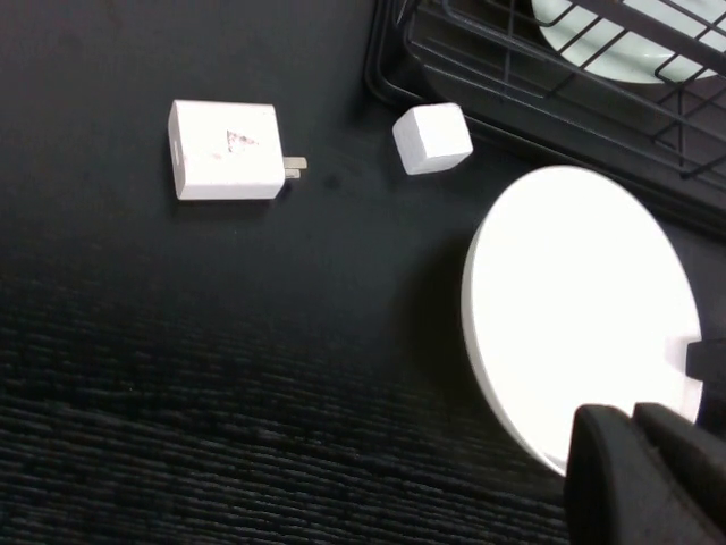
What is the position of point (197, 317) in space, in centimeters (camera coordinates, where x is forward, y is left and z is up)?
(35.0, 8.2, -1.8)

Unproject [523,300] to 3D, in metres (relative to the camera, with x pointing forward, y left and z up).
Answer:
(0.421, -0.101, -0.011)

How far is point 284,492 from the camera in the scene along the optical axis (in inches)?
13.32

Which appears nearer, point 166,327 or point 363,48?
point 166,327

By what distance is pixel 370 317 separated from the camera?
0.39 meters

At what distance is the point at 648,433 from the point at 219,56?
0.37 meters

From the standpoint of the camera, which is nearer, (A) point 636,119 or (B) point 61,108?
(B) point 61,108

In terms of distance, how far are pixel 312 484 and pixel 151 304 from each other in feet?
0.40

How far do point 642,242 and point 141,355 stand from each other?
1.060 ft

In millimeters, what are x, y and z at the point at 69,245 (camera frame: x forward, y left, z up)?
(337, 141, 18)

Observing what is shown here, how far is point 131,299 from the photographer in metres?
0.34

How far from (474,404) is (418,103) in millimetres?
193

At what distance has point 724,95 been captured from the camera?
55.2 centimetres

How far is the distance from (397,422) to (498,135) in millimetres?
207

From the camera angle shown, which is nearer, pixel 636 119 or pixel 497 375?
pixel 497 375

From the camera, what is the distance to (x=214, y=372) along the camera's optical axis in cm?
34.4

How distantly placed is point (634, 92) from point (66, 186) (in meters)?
0.39

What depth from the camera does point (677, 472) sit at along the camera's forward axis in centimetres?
9.1

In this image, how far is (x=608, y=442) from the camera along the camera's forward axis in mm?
96

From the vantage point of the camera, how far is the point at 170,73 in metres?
0.39

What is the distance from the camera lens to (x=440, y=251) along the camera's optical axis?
0.42 meters
